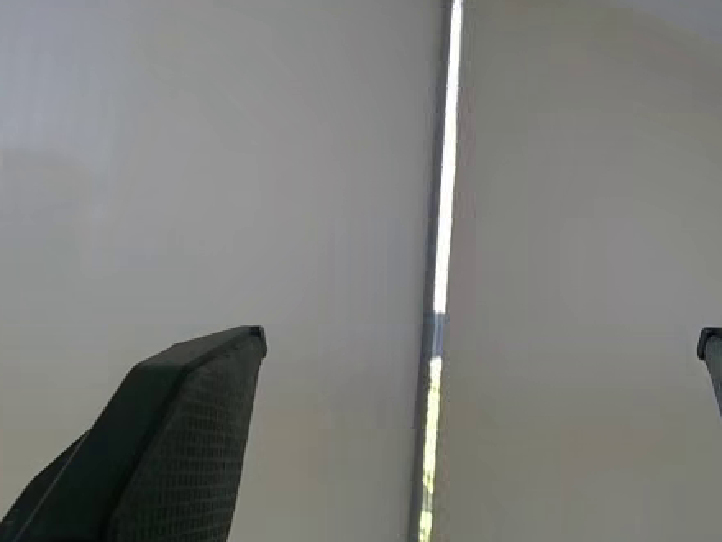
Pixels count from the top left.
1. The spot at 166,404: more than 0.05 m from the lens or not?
yep
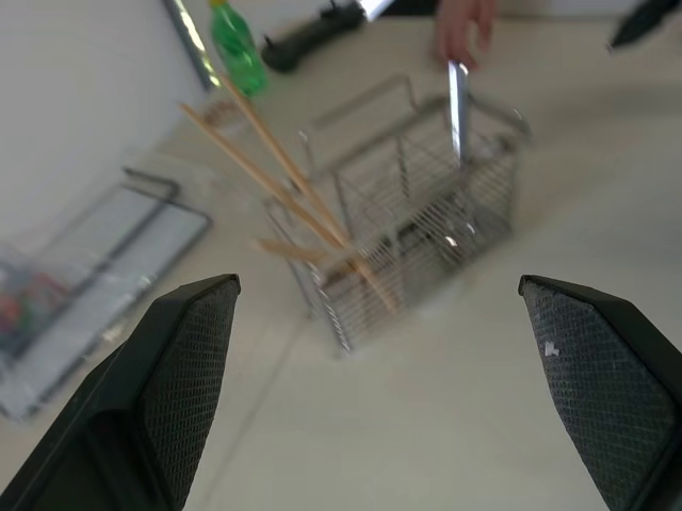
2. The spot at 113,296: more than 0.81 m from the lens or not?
nope
